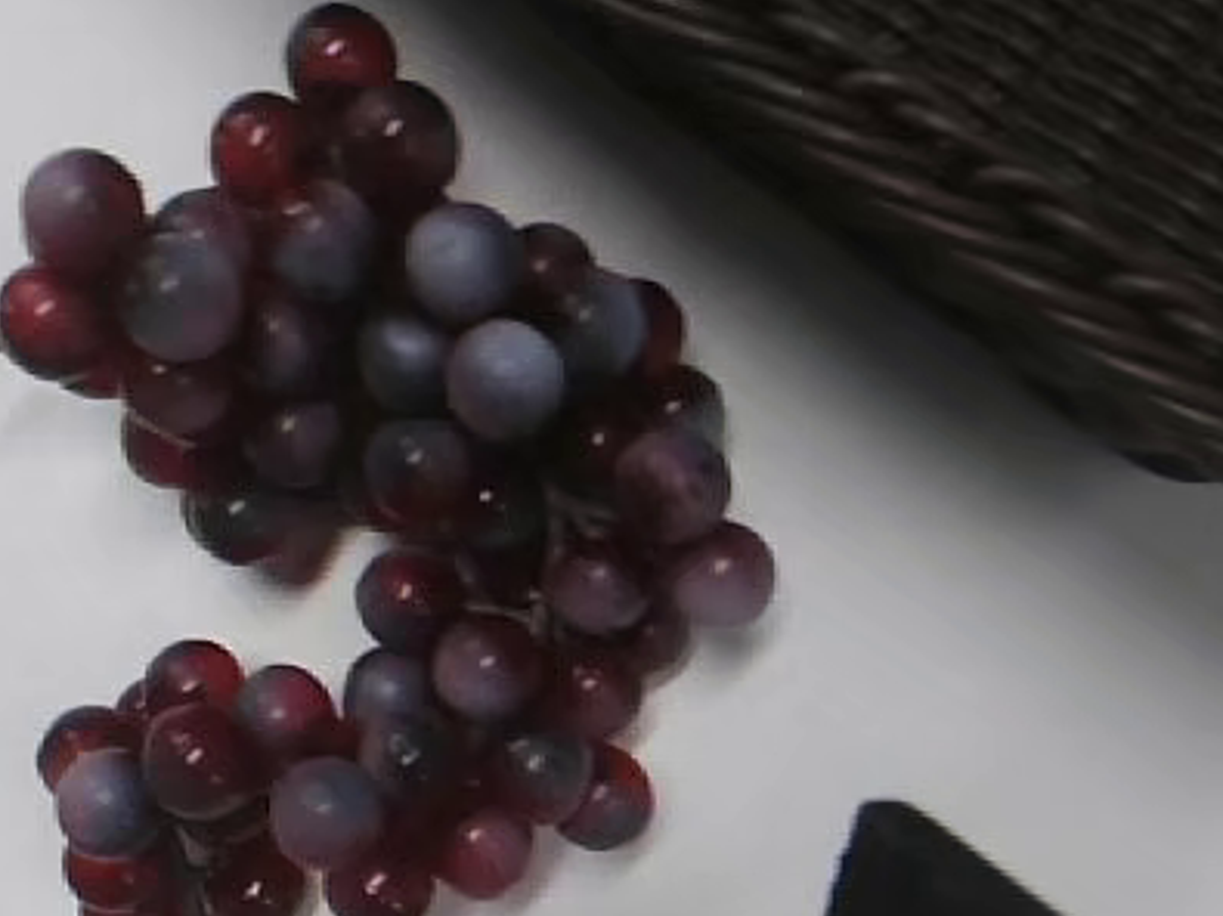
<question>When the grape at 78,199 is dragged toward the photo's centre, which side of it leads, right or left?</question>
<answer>right</answer>
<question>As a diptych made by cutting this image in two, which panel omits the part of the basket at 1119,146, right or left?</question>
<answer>left</answer>
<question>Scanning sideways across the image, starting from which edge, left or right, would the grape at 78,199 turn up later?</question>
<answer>right</answer>
